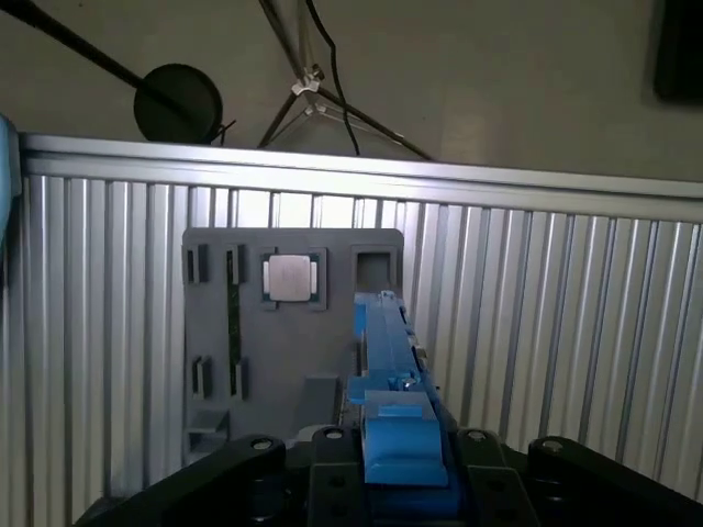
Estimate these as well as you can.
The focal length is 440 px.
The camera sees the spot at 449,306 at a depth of 42 centimeters.
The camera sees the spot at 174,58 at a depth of 117 centimeters.
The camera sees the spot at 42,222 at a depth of 41 centimeters.
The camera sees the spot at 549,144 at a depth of 120 centimeters.
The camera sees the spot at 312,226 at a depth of 41 centimeters.
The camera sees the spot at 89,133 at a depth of 119 centimeters.
